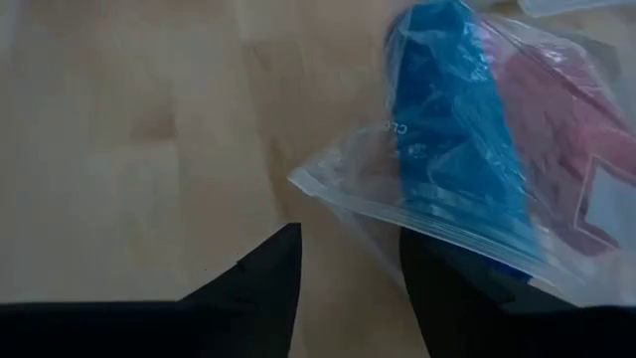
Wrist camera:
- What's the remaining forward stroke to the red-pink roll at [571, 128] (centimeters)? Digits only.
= 9
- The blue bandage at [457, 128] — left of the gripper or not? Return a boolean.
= False
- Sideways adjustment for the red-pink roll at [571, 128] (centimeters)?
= right by 14
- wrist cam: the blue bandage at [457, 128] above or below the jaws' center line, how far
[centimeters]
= up by 3
